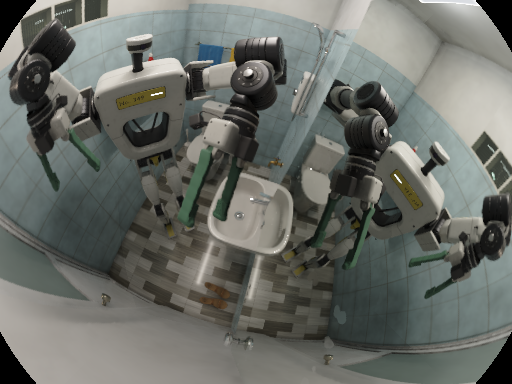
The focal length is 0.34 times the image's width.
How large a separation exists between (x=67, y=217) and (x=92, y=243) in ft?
1.308

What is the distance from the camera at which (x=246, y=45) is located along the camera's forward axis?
0.797 ft

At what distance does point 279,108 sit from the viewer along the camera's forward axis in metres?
1.720

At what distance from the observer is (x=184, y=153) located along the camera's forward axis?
2.285 meters

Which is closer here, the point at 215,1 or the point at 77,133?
the point at 77,133

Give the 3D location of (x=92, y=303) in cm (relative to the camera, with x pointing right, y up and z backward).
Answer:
(-69.5, -47.4, -40.1)

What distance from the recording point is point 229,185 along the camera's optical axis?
1.115 feet

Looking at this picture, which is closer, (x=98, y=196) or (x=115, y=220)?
(x=98, y=196)

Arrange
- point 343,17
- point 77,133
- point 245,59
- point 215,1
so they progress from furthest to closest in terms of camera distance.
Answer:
point 215,1, point 343,17, point 77,133, point 245,59

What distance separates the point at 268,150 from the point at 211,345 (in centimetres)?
209.2

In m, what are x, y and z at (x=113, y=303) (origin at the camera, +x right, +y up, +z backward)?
(-0.758, -0.593, -0.578)

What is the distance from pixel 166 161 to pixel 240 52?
6.920ft

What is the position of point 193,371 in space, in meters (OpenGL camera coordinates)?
(-0.176, -0.507, -0.286)

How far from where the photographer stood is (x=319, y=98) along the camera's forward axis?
873 millimetres

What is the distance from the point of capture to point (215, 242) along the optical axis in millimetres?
1716

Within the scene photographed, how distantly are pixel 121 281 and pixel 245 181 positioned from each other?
1.574 meters

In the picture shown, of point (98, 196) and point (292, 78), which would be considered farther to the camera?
point (292, 78)

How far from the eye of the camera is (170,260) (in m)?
1.492

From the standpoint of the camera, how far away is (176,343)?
464 millimetres

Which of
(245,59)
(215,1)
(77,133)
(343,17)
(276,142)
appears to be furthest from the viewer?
(276,142)

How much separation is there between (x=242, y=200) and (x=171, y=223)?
3.032 feet

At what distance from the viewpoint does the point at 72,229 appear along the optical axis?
2.391 feet

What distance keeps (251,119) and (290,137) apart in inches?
54.90
